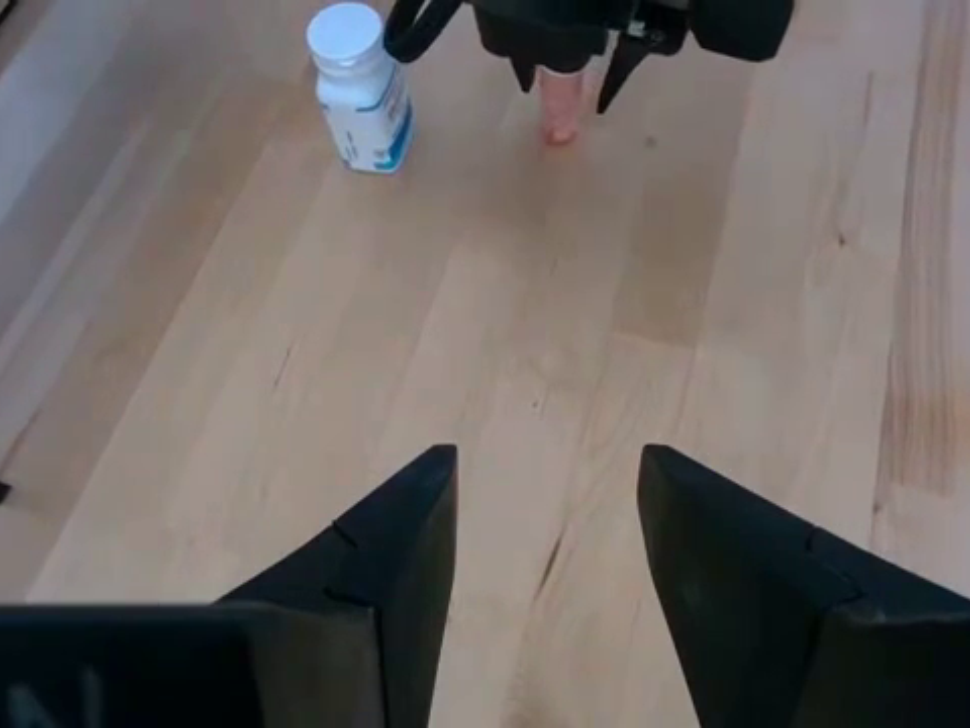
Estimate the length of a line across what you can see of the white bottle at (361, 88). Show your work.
Real span ≈ 4.8 cm
Opposite edges: (322, 104), (403, 73)
Span in the image = √((403 - 322)² + (104 - 73)²) = 87 px
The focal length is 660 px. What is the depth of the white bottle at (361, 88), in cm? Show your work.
Depth = focal length × real span / span in the image = 660 × 4.8 / 87 = 36.4 cm
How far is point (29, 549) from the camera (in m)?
0.327
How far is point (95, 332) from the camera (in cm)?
37.1
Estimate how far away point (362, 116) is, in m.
0.352
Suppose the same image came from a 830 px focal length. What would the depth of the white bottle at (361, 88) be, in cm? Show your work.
Depth = focal length × real span / span in the image = 830 × 4.8 / 87 = 45.8 cm
